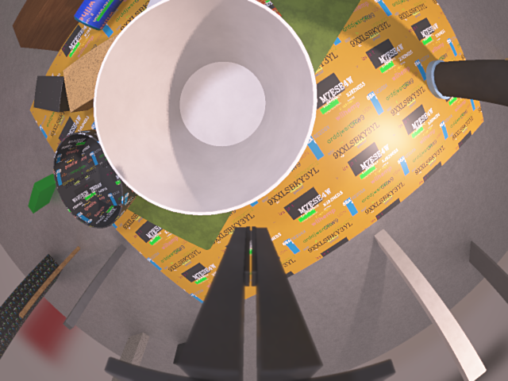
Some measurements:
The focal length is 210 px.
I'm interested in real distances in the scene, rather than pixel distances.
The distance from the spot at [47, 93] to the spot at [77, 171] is 0.20 m.
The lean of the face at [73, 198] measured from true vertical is 3 degrees.
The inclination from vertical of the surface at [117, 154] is 7 degrees.
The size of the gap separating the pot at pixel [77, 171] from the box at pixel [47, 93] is 0.08 m.
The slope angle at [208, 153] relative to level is 79 degrees.
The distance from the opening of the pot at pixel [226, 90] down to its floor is 0.19 m.
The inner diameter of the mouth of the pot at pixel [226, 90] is 0.21 m.
